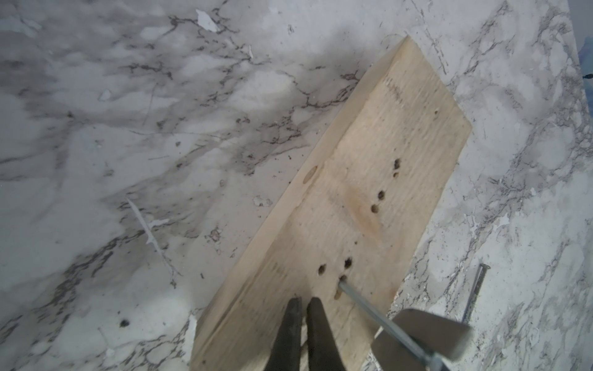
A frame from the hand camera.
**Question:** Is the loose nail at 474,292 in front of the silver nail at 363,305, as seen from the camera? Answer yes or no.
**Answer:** no

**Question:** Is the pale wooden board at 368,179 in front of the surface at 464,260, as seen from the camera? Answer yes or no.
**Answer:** yes

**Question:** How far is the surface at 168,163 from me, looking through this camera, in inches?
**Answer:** ~3.8 inches

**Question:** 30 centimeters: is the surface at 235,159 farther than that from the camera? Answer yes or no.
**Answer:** no

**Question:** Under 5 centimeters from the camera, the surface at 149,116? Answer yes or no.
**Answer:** no

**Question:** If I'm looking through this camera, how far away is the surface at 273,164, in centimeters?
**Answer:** ~11.6 centimeters

